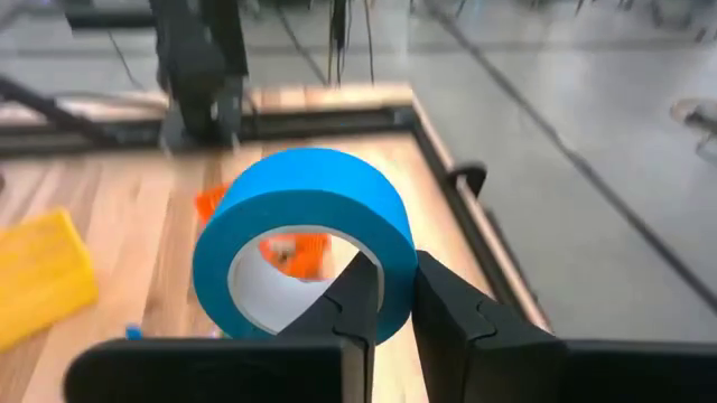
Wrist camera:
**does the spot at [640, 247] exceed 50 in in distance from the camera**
yes

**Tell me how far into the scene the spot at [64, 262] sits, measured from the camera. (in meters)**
about 0.431 m

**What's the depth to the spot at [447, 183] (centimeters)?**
about 55.7 cm

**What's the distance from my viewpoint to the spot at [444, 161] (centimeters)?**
about 59.3 cm

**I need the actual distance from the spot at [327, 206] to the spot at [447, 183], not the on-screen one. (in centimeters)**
about 49.1 cm

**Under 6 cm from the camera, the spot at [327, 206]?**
no

